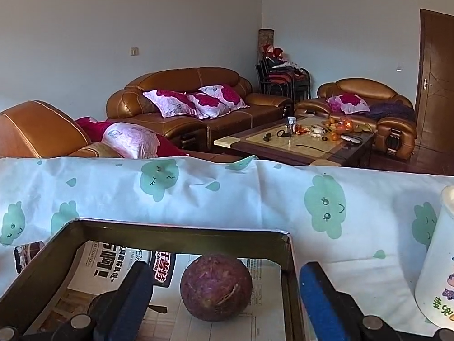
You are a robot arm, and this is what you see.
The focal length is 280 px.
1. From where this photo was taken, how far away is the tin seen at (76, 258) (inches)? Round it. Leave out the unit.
9
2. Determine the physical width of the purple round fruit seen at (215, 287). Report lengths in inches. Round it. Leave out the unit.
2
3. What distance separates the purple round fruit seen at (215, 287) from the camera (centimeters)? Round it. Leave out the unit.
17
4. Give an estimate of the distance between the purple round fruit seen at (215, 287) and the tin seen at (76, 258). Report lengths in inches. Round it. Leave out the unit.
6
